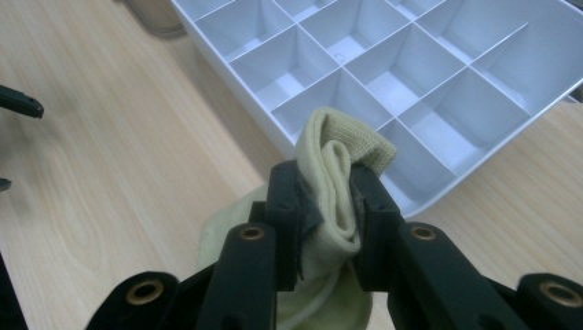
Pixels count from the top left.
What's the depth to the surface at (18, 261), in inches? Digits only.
10.1

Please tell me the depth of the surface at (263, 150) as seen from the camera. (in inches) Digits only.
11.1

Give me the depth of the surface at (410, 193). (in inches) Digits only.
9.9

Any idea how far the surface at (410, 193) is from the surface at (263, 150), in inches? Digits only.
5.3

